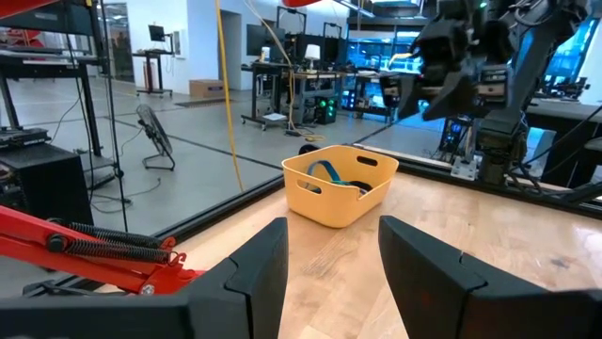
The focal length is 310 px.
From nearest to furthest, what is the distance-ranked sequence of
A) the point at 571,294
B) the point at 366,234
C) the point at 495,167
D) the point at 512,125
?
the point at 571,294, the point at 366,234, the point at 512,125, the point at 495,167

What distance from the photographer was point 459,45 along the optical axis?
1.326 feet

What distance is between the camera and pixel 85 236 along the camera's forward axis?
0.188 m

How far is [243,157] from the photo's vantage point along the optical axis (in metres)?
3.301

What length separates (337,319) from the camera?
29.8cm

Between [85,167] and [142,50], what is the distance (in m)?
3.687

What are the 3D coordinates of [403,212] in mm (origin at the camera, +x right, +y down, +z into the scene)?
(175, 70, 537)

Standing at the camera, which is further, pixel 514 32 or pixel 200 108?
pixel 200 108

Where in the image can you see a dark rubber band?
(327, 173)

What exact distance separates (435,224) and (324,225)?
0.617ft

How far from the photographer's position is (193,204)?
7.340 ft

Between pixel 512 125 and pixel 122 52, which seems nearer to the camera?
pixel 512 125

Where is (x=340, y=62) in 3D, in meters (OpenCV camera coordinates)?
(0.576, -1.735, 4.809)

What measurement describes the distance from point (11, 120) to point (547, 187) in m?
2.913

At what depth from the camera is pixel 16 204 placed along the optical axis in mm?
1438

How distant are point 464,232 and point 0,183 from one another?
6.273 ft

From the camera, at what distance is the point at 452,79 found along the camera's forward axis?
0.390 m

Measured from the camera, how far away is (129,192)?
232.9cm
